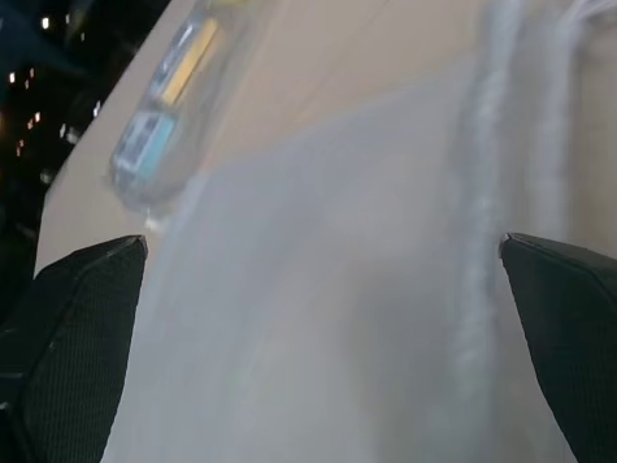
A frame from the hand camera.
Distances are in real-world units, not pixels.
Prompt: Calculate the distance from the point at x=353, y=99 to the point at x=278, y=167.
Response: 4.9 centimeters

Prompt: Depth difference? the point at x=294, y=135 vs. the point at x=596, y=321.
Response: 17.0 centimeters

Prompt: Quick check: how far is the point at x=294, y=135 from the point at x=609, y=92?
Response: 14.1 centimeters

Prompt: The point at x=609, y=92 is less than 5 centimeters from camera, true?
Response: no

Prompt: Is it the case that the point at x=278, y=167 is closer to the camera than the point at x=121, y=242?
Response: no

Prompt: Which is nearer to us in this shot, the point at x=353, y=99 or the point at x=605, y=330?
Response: the point at x=605, y=330

